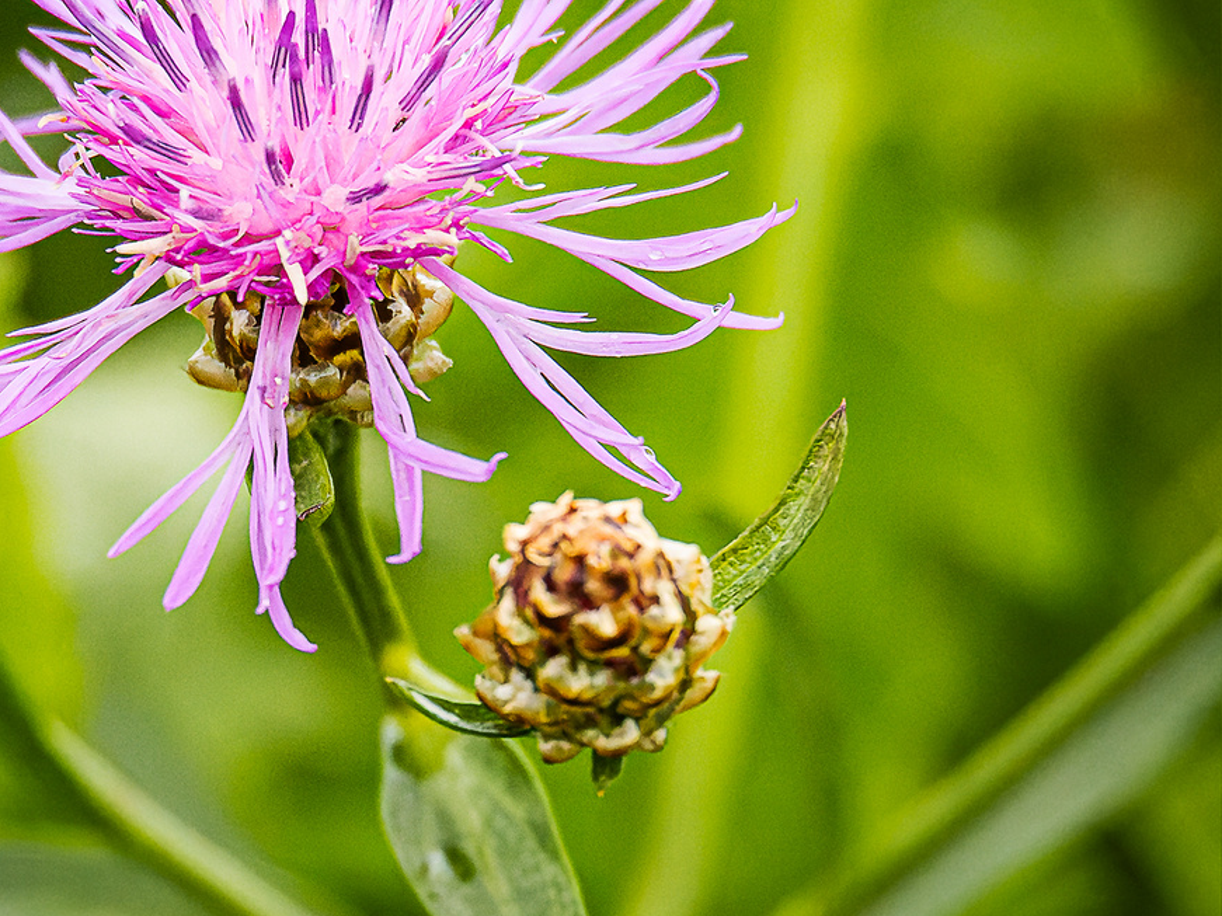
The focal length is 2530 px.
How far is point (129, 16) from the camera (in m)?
0.13
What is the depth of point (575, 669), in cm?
11.7
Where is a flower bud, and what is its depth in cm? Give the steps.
Pixel: (596, 629)
Opposite edges: (592, 501), (599, 758)
Span in pixels = sqrt((599 - 592)**2 + (758 - 501)**2) = 257 px
Real span ~ 1.2 cm
Distance = focal length * real span / span in pixels = 2530 * 1.2 / 257 = 11.8 cm
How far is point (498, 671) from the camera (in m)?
0.12
